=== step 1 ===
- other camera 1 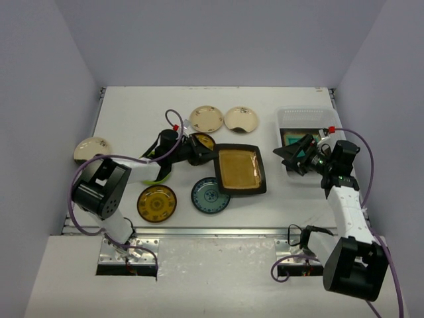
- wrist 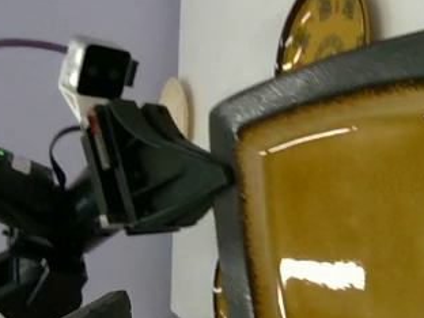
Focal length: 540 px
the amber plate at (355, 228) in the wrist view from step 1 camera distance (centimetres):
28.2
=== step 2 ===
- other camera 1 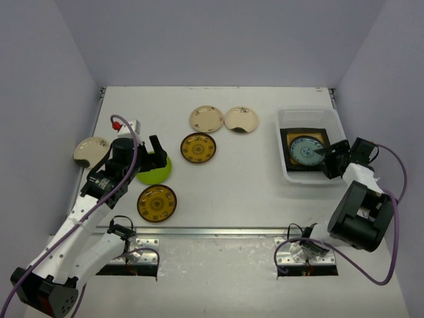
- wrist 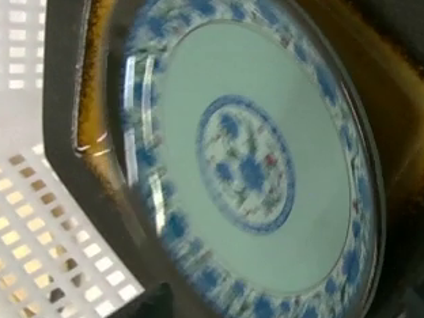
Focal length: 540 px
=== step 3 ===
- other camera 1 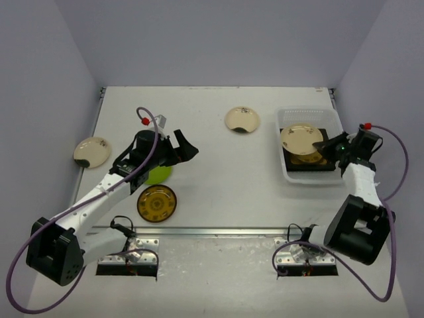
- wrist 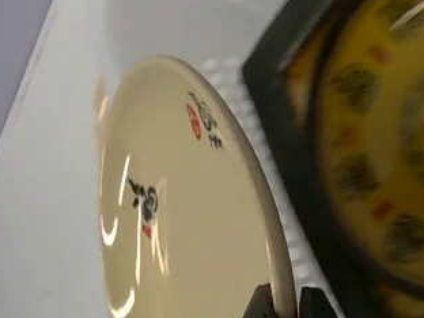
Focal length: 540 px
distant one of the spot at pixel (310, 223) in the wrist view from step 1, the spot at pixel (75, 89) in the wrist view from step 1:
spot at pixel (75, 89) in the wrist view from step 1
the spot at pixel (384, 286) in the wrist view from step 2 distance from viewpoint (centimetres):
16.6
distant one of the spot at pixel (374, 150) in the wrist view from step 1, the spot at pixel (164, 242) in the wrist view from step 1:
spot at pixel (164, 242) in the wrist view from step 1
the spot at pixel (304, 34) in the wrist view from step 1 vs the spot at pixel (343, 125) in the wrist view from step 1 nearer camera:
spot at pixel (343, 125) in the wrist view from step 1
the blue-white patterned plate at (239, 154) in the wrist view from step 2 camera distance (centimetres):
20.2
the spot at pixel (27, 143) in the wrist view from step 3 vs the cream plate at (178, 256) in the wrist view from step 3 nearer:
cream plate at (178, 256) in the wrist view from step 3
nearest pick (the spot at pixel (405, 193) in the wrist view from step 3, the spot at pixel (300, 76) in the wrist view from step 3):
spot at pixel (405, 193) in the wrist view from step 3
